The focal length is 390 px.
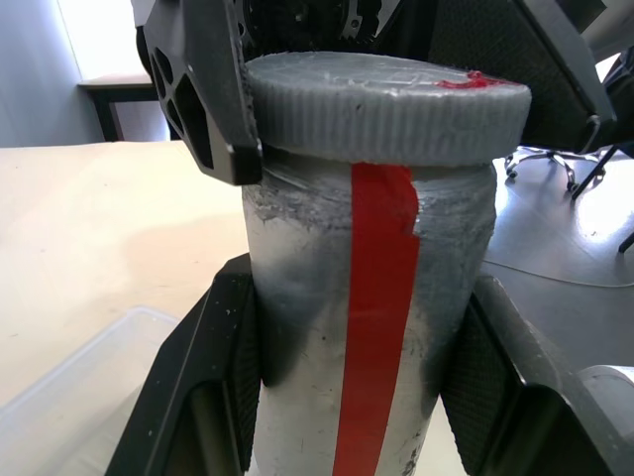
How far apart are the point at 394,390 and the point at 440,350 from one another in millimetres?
11

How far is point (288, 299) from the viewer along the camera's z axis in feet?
0.216

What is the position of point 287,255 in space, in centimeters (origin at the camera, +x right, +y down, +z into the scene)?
(-0.4, 0.3, 6.2)

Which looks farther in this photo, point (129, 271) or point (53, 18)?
point (53, 18)

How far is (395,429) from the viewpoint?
77mm

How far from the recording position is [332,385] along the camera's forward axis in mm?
70

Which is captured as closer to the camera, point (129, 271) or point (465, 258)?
point (465, 258)

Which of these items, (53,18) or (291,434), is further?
(53,18)

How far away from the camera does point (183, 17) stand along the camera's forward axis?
0.059 metres

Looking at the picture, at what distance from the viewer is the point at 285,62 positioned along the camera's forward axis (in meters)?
0.064

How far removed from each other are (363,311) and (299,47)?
0.077 m

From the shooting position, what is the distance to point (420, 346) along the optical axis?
6.7 cm

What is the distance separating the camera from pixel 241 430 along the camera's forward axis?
0.214ft

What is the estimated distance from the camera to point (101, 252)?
330 millimetres

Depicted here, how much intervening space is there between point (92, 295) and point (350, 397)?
10.50 inches

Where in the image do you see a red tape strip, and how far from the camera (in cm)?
(377, 328), 6.3 cm

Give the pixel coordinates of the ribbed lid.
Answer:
(385, 103)

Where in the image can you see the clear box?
[74, 392]

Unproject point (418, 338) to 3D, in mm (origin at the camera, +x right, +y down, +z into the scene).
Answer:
(17, 17, 66)

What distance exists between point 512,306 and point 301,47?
0.270 feet
